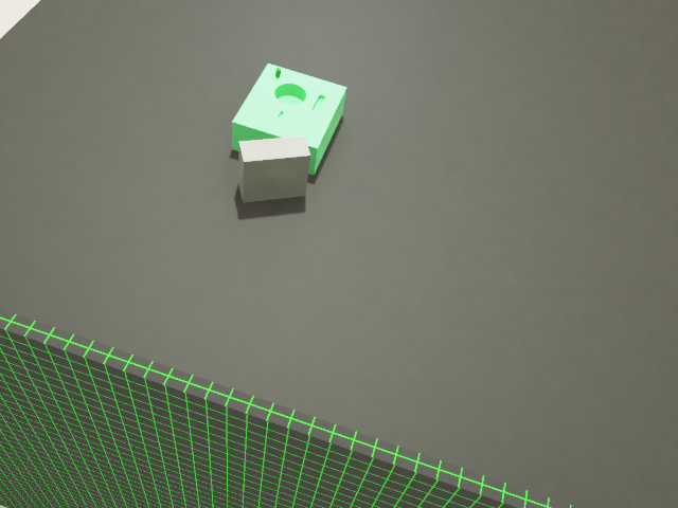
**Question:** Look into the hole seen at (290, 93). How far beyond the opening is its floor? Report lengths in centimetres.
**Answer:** 2.1 cm.

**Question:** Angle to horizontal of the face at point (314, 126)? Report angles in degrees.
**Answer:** 0°.

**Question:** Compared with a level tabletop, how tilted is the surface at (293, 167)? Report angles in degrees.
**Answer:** 90°.

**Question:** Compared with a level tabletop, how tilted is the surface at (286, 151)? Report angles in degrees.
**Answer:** 1°.

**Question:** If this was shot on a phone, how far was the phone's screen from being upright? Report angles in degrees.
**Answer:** 53°.

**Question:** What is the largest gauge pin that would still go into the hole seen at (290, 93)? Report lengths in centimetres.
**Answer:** 5.0 cm.

